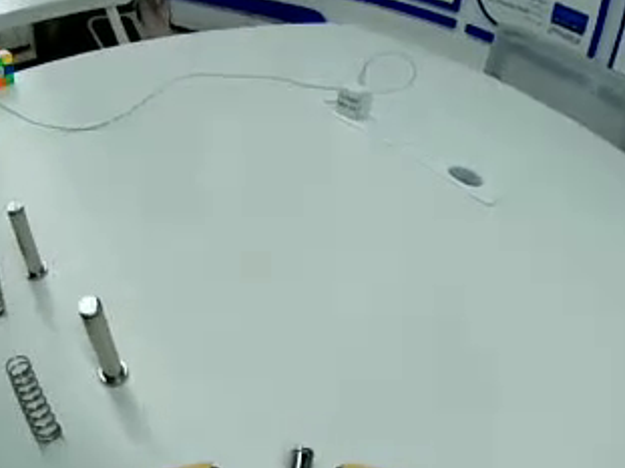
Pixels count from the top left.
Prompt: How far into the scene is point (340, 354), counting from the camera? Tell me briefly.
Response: Looking through the camera, point (340, 354) is about 24.0 cm away.

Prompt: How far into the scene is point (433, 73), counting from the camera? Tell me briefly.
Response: Looking through the camera, point (433, 73) is about 80.4 cm away.

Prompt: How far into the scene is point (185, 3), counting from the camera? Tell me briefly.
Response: Looking through the camera, point (185, 3) is about 350.8 cm away.

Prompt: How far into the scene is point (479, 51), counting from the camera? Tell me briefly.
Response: Looking through the camera, point (479, 51) is about 194.6 cm away.

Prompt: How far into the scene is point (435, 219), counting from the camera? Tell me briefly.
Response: Looking through the camera, point (435, 219) is about 36.8 cm away.

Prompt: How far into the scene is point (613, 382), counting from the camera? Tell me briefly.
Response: Looking through the camera, point (613, 382) is about 24.8 cm away.

